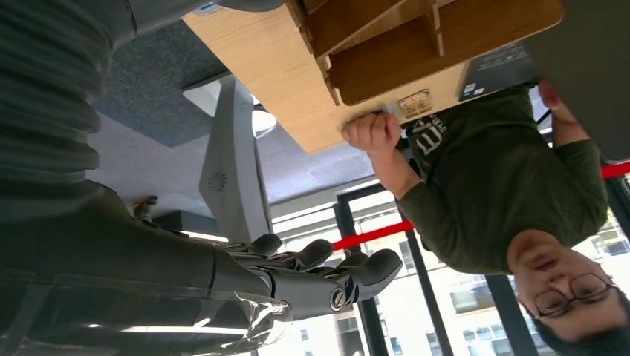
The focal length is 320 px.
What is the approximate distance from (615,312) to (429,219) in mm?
360

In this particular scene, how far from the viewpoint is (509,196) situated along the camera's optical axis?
72.8 cm

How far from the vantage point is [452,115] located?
812 millimetres

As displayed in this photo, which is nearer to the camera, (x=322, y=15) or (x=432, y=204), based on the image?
(x=322, y=15)

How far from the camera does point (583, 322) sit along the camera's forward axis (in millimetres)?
578

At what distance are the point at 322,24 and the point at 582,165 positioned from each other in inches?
29.88

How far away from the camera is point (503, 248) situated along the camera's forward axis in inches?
28.58

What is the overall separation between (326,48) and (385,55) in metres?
0.07

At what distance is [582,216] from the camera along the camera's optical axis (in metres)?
0.72

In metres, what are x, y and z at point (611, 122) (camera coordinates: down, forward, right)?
(-0.055, 0.290, 0.272)

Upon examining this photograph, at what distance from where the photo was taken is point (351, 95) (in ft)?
1.00

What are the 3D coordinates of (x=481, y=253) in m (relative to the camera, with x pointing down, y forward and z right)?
(0.167, 0.746, 0.393)

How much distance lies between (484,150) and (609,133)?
502 mm

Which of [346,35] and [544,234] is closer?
[346,35]

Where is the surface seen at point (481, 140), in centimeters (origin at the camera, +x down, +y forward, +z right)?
(-10.2, 77.5, 40.9)

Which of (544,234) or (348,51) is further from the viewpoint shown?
(544,234)

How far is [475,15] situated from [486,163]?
0.56 meters

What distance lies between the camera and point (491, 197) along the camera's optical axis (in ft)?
2.44

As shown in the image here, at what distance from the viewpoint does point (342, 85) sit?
0.31 metres

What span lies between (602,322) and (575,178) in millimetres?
321

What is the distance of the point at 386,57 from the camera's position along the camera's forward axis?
30.0 centimetres
